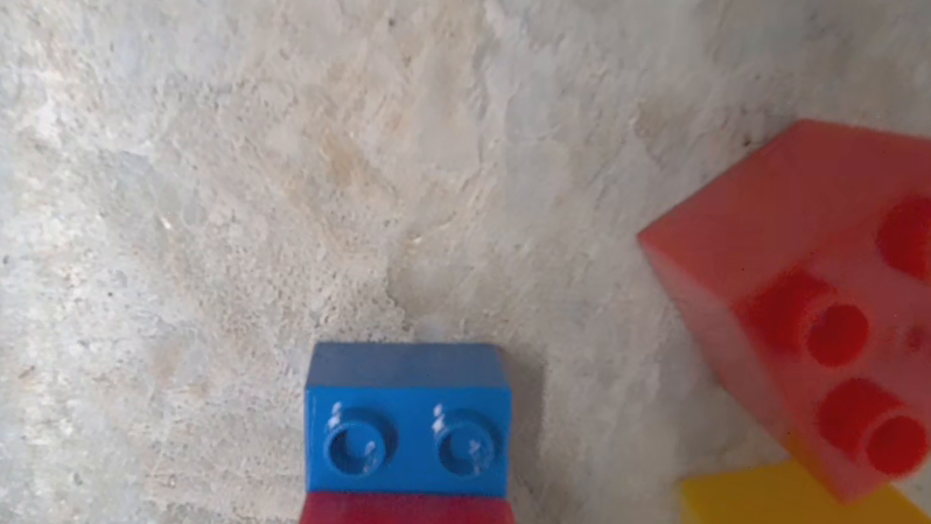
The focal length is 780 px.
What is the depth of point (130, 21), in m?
0.122
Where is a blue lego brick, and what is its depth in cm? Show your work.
Location: (408, 409)
Edges: (306, 418), (512, 420)
Apparent size = √((512 − 306)² + (420 − 418)²) = 206 px
Real size ≈ 3.1 cm
Distance from the camera = focal length × real size / apparent size = 780 × 3.1 / 206 = 11.7 cm
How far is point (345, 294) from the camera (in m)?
0.133
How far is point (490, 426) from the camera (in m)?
0.119
